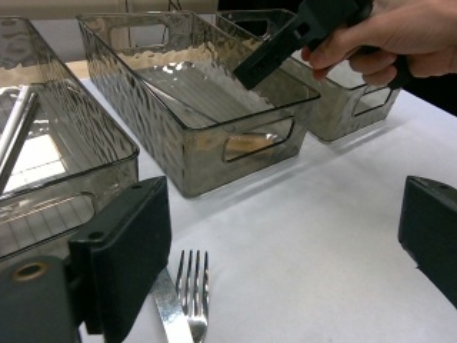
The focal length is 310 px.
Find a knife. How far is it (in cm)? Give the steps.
Position in the image: (163, 293)
Endpoints: (159, 312), (180, 304)
Size in pixels = sqrt((180 - 159)**2 + (312 - 304)**2) = 22 px
Real size ~ 1.4 cm
Depth = focal length * real size / size in pixels = 310 * 1.4 / 22 = 19.7 cm
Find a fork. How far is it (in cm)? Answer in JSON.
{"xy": [193, 295], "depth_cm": 21.5}
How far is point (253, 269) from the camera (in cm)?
23.9
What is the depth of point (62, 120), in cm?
32.4
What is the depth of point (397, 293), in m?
0.25
